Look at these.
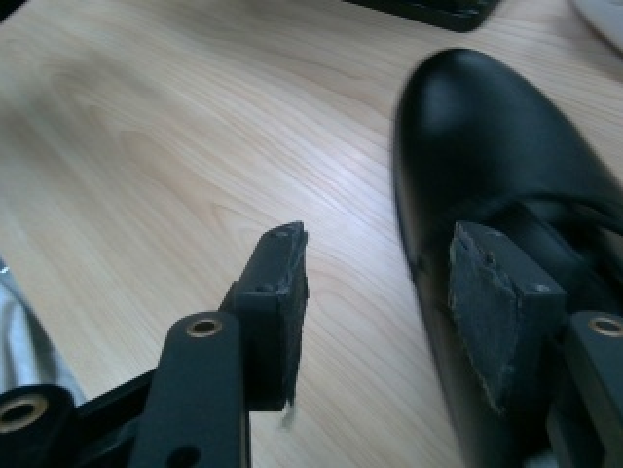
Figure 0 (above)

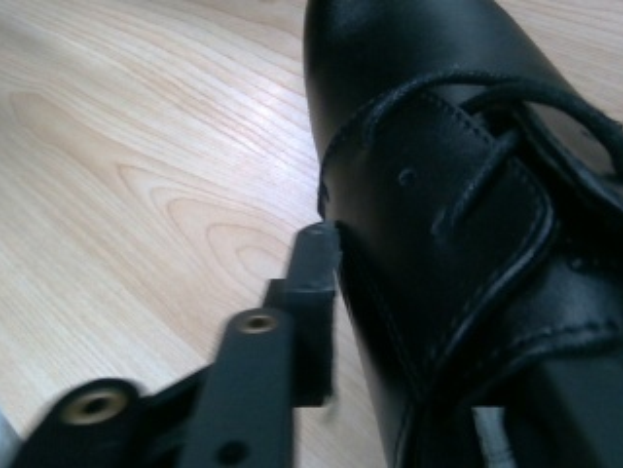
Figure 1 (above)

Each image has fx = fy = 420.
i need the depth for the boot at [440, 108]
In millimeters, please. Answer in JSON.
{"value_mm": 89}
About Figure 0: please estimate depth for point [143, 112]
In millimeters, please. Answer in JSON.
{"value_mm": 351}
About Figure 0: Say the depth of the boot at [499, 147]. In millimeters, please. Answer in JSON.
{"value_mm": 160}
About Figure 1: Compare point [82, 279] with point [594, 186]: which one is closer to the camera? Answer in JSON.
{"value": "point [594, 186]"}
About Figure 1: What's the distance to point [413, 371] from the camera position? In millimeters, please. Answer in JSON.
{"value_mm": 69}
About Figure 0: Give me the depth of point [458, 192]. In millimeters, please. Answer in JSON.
{"value_mm": 160}
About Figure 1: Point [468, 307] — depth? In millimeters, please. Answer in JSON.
{"value_mm": 67}
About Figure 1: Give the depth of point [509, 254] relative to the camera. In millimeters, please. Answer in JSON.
{"value_mm": 67}
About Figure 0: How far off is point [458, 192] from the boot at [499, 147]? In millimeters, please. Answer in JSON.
{"value_mm": 24}
